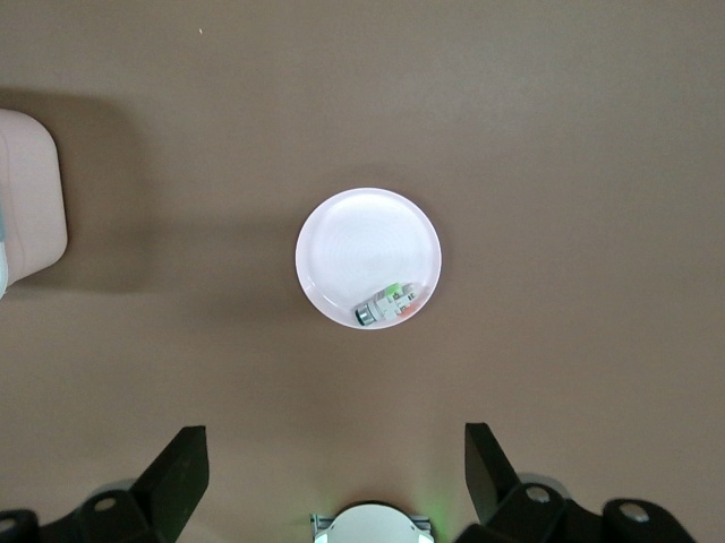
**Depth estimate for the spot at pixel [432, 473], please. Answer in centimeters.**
65.6 cm

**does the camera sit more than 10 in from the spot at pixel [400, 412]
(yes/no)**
yes

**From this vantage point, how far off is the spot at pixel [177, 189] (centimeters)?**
56.1 cm

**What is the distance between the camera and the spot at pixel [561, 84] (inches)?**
19.7 in

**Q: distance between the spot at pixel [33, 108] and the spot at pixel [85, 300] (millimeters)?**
255 mm

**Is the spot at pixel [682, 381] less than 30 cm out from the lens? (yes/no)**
no

